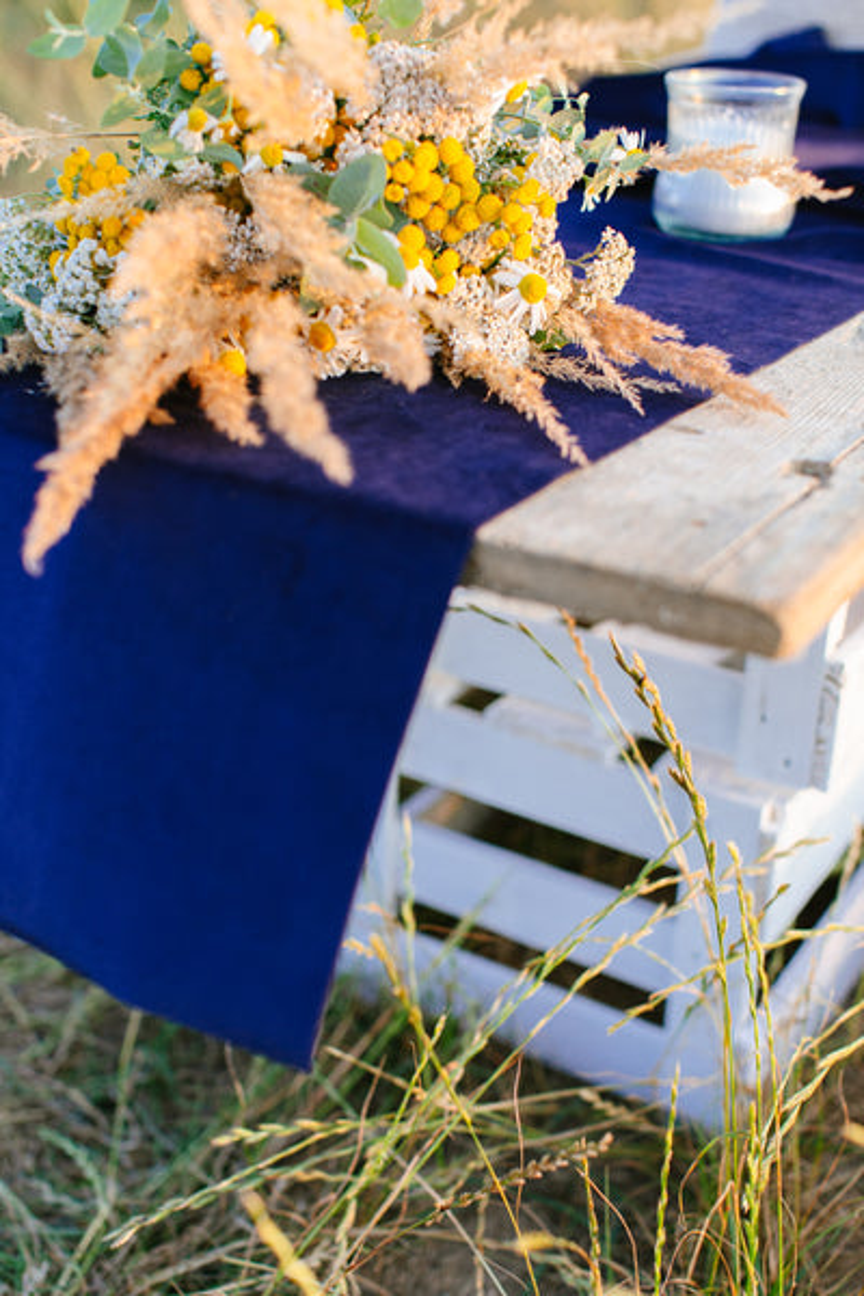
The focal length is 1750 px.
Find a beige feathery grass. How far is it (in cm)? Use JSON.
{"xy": [128, 361], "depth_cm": 63.3}
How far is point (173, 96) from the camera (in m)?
0.704
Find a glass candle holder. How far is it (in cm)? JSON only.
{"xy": [726, 126], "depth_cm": 100.4}
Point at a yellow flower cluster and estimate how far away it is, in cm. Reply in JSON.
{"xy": [459, 208], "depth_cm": 72.7}
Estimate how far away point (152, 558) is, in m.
0.667
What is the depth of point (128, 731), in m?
0.679
